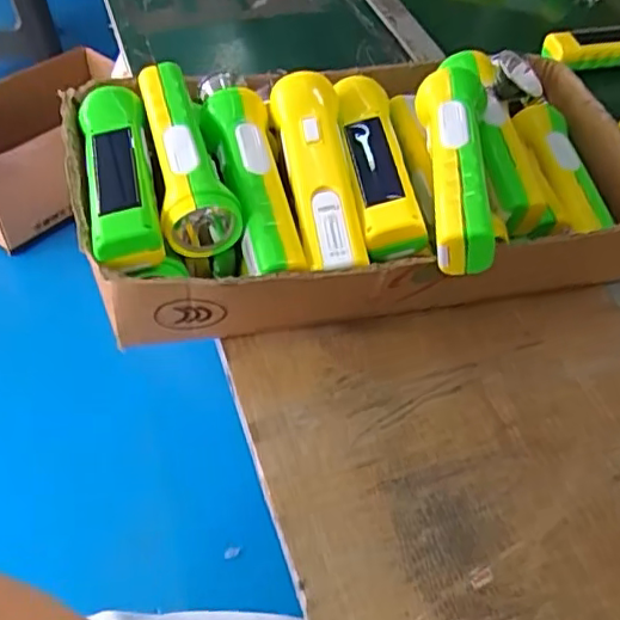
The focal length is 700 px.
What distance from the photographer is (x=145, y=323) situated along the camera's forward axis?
0.462m

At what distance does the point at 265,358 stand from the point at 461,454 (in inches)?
5.74

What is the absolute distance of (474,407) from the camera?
1.556ft

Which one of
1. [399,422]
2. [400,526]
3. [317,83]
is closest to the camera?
[400,526]

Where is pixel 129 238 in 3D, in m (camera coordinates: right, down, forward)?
(-0.110, -0.044, 0.426)

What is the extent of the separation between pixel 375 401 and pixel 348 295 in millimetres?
75

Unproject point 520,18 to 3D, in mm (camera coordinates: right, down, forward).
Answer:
(307, -426, 1000)

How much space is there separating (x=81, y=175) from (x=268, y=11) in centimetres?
43.5

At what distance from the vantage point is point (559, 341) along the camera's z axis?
0.514 meters

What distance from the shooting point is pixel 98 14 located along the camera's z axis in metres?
1.763

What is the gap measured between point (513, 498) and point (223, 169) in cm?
29.6

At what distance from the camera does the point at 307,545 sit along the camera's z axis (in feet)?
1.332

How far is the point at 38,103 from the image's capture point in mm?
1288

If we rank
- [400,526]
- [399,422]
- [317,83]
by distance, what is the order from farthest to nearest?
[317,83] > [399,422] > [400,526]

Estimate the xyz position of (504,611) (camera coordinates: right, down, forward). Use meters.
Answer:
(0.109, 0.168, 0.392)

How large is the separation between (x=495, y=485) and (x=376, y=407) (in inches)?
3.53

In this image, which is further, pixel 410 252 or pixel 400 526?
pixel 410 252

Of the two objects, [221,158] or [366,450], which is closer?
[366,450]

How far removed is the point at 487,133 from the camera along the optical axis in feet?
1.745

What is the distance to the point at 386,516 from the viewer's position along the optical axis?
0.424 m

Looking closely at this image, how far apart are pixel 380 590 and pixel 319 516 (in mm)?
54

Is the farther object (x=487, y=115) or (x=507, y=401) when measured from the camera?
(x=487, y=115)

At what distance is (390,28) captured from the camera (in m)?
0.796
